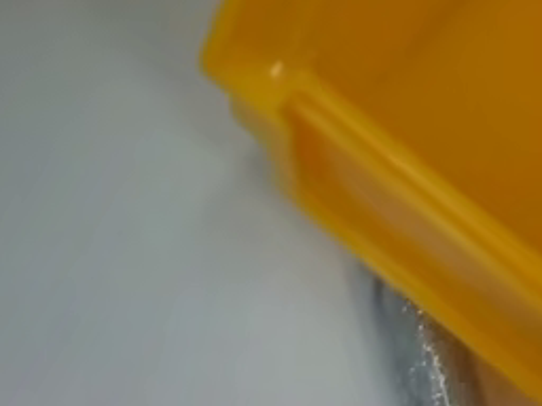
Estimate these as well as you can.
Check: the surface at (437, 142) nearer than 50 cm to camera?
yes

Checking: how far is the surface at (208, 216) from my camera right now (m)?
about 0.23 m

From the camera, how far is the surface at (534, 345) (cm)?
about 19 cm

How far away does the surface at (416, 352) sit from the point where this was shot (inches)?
about 9 in

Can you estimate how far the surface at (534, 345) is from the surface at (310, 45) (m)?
about 0.06 m

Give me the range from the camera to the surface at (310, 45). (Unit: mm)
about 175 mm

